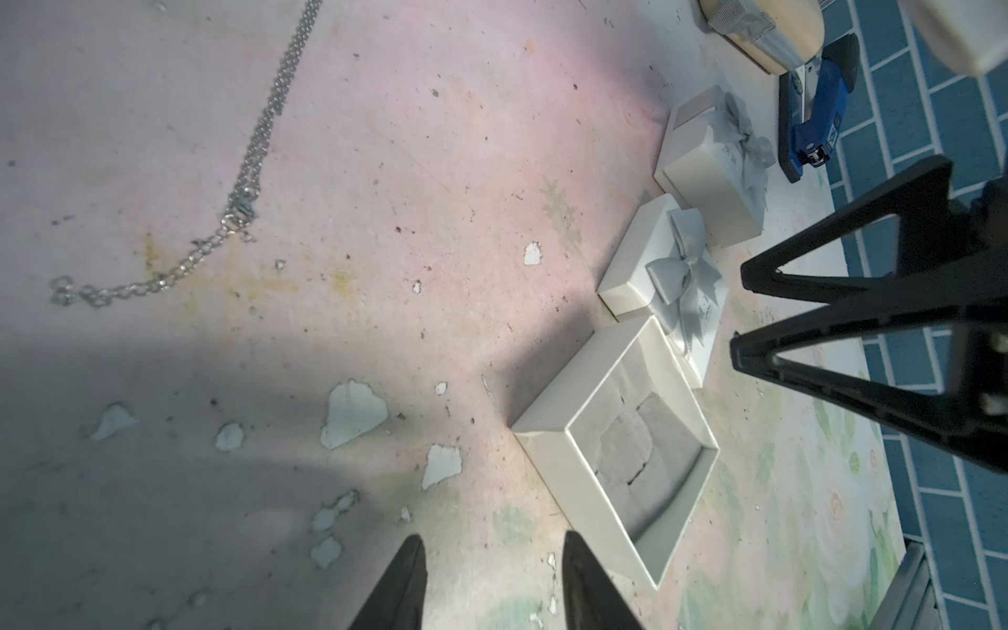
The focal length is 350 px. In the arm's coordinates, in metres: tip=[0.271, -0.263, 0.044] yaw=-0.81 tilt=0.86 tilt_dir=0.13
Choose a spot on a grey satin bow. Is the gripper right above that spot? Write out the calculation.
Grey satin bow: pixel (684, 274)
Spot straight below the gripper: (441, 511)
Gap right in the picture ≈ 0.119 m
Gap up in the picture ≈ 0.096 m
Picture right, in the arm's axes = (cos(yaw), sin(yaw)) = (cos(-0.81), sin(-0.81)) = (0.689, -0.724)
Picture up, in the arm's axes = (-sin(yaw), cos(yaw)) = (0.724, 0.689)
Move = gap right × picture right + gap up × picture up = 0.119 × (0.689, -0.724) + 0.096 × (0.724, 0.689) = (0.151, -0.020) m
Target = tip + move = (0.271, -0.263) + (0.151, -0.020) = (0.422, -0.283) m
Length of the move = √(0.151² + (-0.020)²) = 0.152 m
Lined up (within 0.02 m)? 0.152 ≥ 0.02, so no
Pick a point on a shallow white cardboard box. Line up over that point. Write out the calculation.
Shallow white cardboard box: pixel (575, 495)
Spot straight below the gripper: (441, 511)
Gap right in the picture ≈ 0.047 m
Gap up in the picture ≈ 0.003 m
Picture right, in the arm's axes = (cos(yaw), sin(yaw)) = (cos(-0.81), sin(-0.81)) = (0.689, -0.724)
Picture up, in the arm's axes = (-sin(yaw), cos(yaw)) = (0.724, 0.689)
Move = gap right × picture right + gap up × picture up = 0.047 × (0.689, -0.724) + 0.003 × (0.724, 0.689) = (0.035, -0.032) m
Target = tip + move = (0.271, -0.263) + (0.035, -0.032) = (0.306, -0.295) m
Length of the move = √(0.035² + (-0.032)²) = 0.047 m
Lined up to begin with (within 0.02 m)? 0.047 ≥ 0.02, so no
